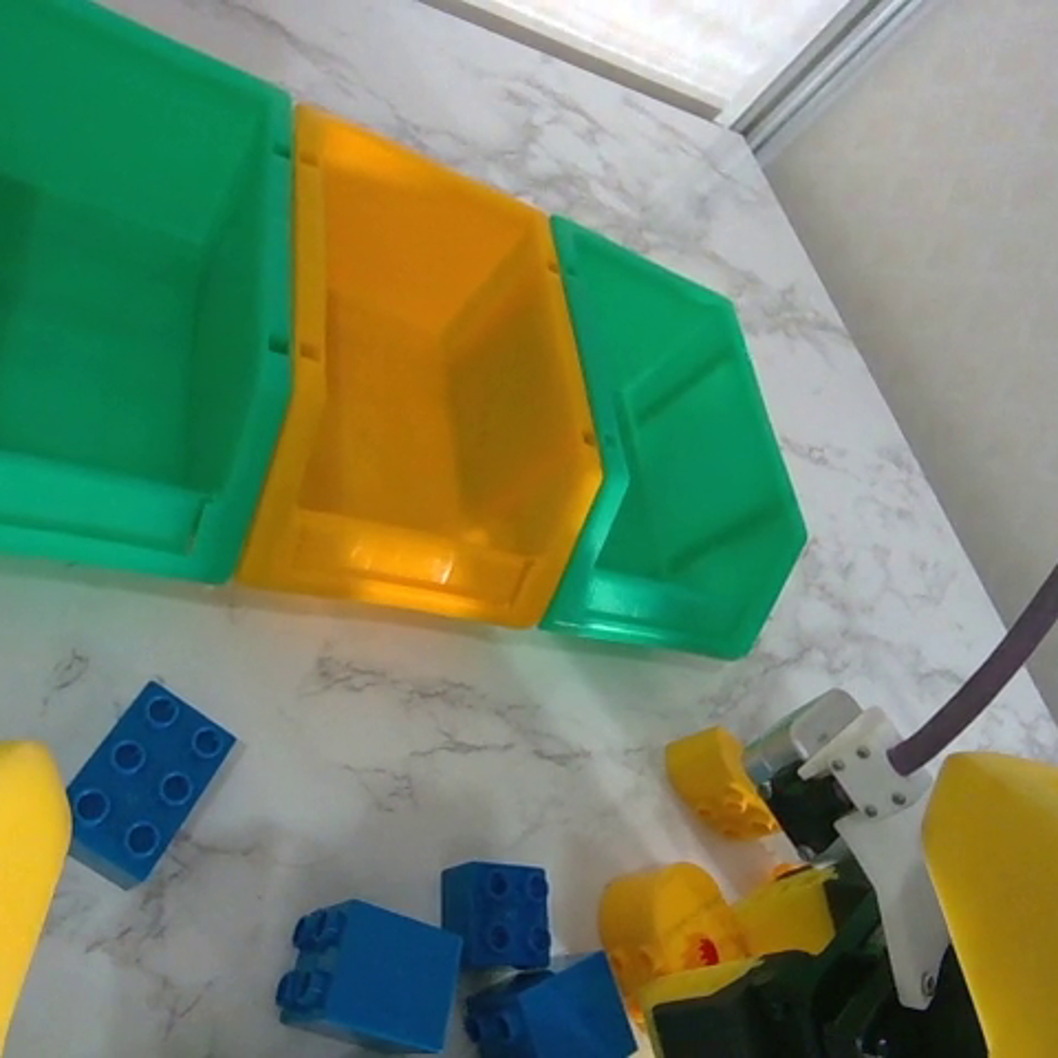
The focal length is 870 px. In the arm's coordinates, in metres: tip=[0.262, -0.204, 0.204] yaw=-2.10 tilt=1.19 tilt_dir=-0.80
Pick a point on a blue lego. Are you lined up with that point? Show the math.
Blue lego: pixel (133, 794)
Where the gripper would land, going straight down: (87, 965)
Gap right in the picture ~ -0.003 m
Gap up in the picture ~ 0.041 m
Picture right, in the arm's axes = (cos(yaw), sin(yaw)) = (cos(-2.10), sin(-2.10)) = (-0.505, -0.863)
Picture up, in the arm's axes = (-sin(yaw), cos(yaw)) = (0.863, -0.505)
Move = gap right * picture right + gap up * picture up = -0.003 * (-0.505, -0.863) + 0.041 * (0.863, -0.505) = (0.037, -0.018) m
Target = tip + move = (0.262, -0.204) + (0.037, -0.018) = (0.299, -0.222) m
Distance to move = sqrt(0.037**2 + (-0.018)**2) = 0.041 m
Lined up (within 0.02 m)? 0.041 >= 0.02, so no
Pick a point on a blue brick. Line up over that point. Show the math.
Blue brick: pixel (492, 902)
Where the gripper would land, going straight down: (87, 965)
Gap right in the picture ~ 0.116 m
Gap up in the picture ~ 0.026 m
Picture right, in the arm's axes = (cos(yaw), sin(yaw)) = (cos(-2.10), sin(-2.10)) = (-0.505, -0.863)
Picture up, in the arm's axes = (-sin(yaw), cos(yaw)) = (0.863, -0.505)
Move = gap right * picture right + gap up * picture up = 0.116 * (-0.505, -0.863) + 0.026 * (0.863, -0.505) = (-0.036, -0.113) m
Target = tip + move = (0.262, -0.204) + (-0.036, -0.113) = (0.226, -0.317) m
Distance to move = sqrt((-0.036)**2 + (-0.113)**2) = 0.119 m
Lined up before moving (within 0.02 m)? 0.119 >= 0.02, so no
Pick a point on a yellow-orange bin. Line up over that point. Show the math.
Yellow-orange bin: pixel (433, 483)
Where the gripper would land, going straight down: (87, 965)
Gap right in the picture ~ 0.092 m
Gap up in the picture ~ 0.197 m
Picture right, in the arm's axes = (cos(yaw), sin(yaw)) = (cos(-2.10), sin(-2.10)) = (-0.505, -0.863)
Picture up, in the arm's axes = (-sin(yaw), cos(yaw)) = (0.863, -0.505)
Move = gap right * picture right + gap up * picture up = 0.092 * (-0.505, -0.863) + 0.197 * (0.863, -0.505) = (0.124, -0.179) m
Target = tip + move = (0.262, -0.204) + (0.124, -0.179) = (0.386, -0.383) m
Distance to move = sqrt(0.124**2 + (-0.179)**2) = 0.218 m
Lined up before moving (within 0.02 m)? 0.218 >= 0.02, so no
